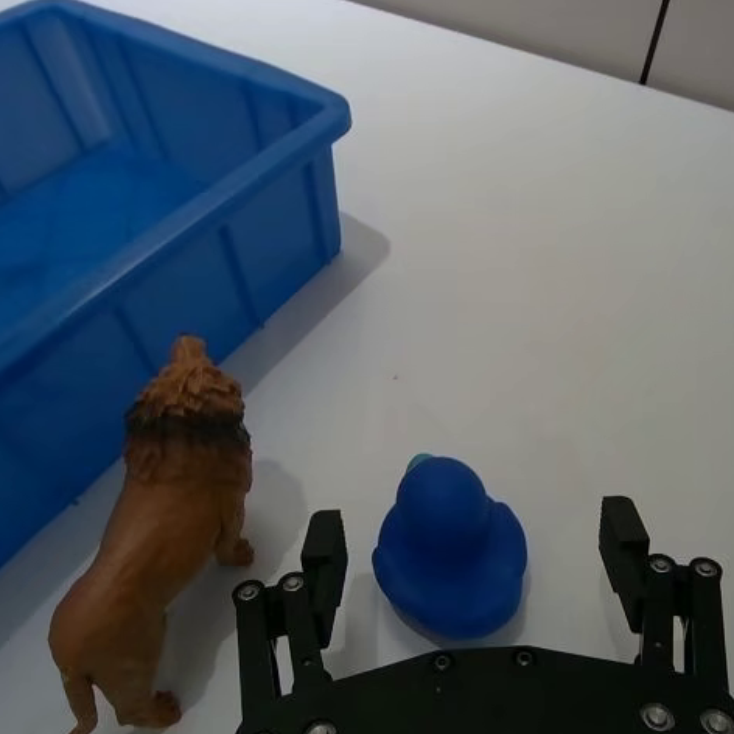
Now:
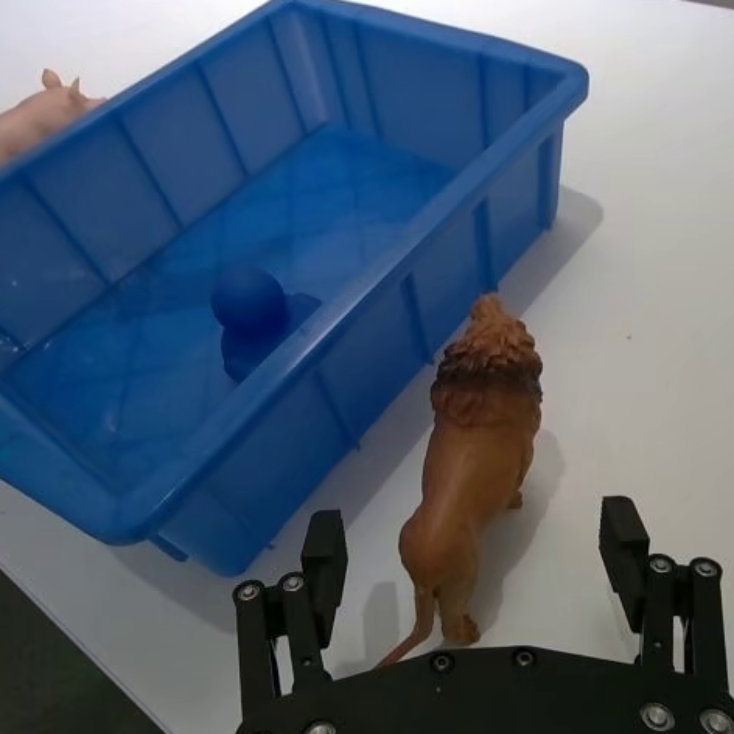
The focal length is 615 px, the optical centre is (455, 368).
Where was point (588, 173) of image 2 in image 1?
[378, 207]
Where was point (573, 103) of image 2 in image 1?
[333, 134]
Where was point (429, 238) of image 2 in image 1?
[139, 272]
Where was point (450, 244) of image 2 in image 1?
[181, 279]
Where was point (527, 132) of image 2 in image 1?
[271, 163]
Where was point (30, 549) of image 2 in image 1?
out of view
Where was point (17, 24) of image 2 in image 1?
out of view
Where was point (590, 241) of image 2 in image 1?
[372, 276]
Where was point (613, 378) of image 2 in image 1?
[372, 420]
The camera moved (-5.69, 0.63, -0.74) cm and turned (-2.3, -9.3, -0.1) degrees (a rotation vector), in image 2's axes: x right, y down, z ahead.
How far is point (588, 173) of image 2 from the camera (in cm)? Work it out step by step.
Match in image 1: (378, 207)
Lens distortion: small
Corrected for the turn = (378, 207) rotated by (2.3, 9.3, 0.1) degrees = (478, 181)
Shift in x = 478 - 588 = -110 px
Pixels from centre = 478 - 455 = 23 px
Depth = (focal length · move right - pixels from centre · move ahead) / shift = (615 · (-5.69) - 23 · (-0.74)) / (-110) = (-3499.35 - (-17.02)) / (-110) = -3482.33 / (-110) = 31.7 cm
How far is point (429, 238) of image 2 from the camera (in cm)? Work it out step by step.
Match in image 1: (139, 272)
Lens distortion: small
Corrected for the turn = (139, 272) rotated by (2.3, 9.3, 0.1) degrees = (255, 253)
Shift in x = 255 - 429 = -174 px
Pixels from centre = 255 - 455 = -200 px
Depth = (focal length · move right - pixels from centre · move ahead) / shift = (615 · (-5.69) - (-200) · (-0.74)) / (-174) = (-3499.35 - 148) / (-174) = -3647.35 / (-174) = 21.0 cm
